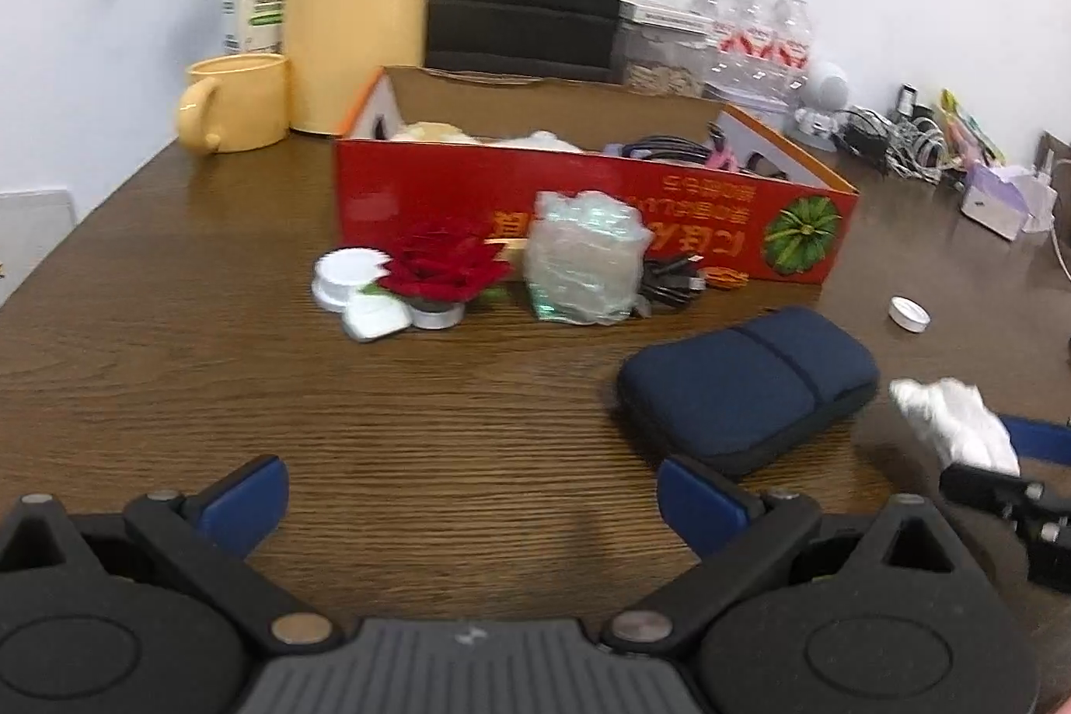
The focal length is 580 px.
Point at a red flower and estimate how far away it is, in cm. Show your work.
Pixel: (436, 262)
Edges: (386, 263), (507, 263)
Apparent size = 507 - 386 = 121 px
True size ≈ 5.7 cm
Depth = focal length * true size / apparent size = 580 * 5.7 / 121 = 27.3 cm
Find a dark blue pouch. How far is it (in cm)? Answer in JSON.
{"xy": [730, 398], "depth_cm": 20.5}
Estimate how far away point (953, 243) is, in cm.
47.6
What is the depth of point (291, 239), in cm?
34.4
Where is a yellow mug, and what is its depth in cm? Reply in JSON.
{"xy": [233, 107], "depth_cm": 45.2}
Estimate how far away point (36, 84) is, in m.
0.673
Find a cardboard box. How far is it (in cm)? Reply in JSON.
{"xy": [777, 230], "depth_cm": 32.4}
